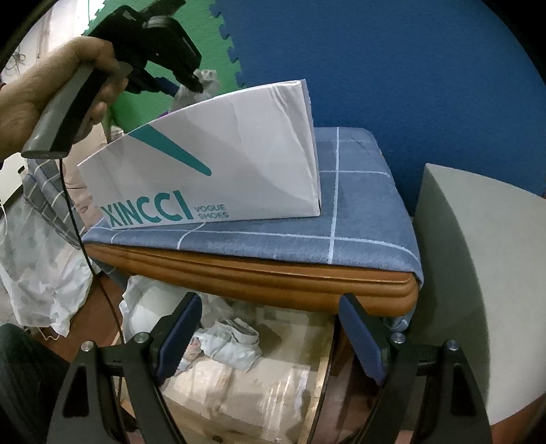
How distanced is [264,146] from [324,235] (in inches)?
3.08

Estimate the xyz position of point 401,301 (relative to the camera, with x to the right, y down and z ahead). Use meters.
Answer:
(0.091, 0.045, 0.119)

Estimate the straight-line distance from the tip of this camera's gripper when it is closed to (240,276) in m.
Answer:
0.034

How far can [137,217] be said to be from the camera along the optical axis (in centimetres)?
22.0

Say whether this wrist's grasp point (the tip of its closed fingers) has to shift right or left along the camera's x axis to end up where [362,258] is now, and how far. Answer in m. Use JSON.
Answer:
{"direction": "right", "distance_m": 0.061}

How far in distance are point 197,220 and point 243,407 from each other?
27.9 cm

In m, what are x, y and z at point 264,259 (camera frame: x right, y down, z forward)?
(-0.003, 0.017, 0.153)

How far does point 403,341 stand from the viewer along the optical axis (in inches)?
2.56

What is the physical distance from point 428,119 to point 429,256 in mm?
306

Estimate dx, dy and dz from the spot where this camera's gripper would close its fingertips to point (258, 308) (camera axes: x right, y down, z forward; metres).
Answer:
(-0.021, 0.094, 0.234)

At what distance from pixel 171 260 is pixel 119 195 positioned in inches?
4.49

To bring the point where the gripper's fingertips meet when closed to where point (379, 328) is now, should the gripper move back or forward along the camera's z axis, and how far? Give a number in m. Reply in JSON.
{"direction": "back", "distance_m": 0.054}

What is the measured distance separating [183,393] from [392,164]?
0.651 metres

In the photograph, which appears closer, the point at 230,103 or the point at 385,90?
the point at 230,103

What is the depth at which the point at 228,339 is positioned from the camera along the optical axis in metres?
0.283

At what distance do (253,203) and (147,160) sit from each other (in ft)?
0.354

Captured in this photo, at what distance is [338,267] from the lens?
0.445 feet

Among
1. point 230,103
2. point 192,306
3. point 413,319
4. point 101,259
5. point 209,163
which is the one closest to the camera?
point 192,306

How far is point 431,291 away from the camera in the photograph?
0.771ft

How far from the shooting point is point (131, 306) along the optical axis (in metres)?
0.307

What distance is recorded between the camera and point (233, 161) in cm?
15.3

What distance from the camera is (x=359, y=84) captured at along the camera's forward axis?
1.082ft

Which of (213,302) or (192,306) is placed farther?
(213,302)

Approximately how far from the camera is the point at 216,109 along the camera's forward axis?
125mm

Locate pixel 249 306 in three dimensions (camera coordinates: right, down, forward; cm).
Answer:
(-3.5, 12.6, 35.7)

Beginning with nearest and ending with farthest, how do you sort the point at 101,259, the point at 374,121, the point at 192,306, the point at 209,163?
the point at 192,306 → the point at 209,163 → the point at 101,259 → the point at 374,121

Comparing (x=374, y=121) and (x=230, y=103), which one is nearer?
(x=230, y=103)
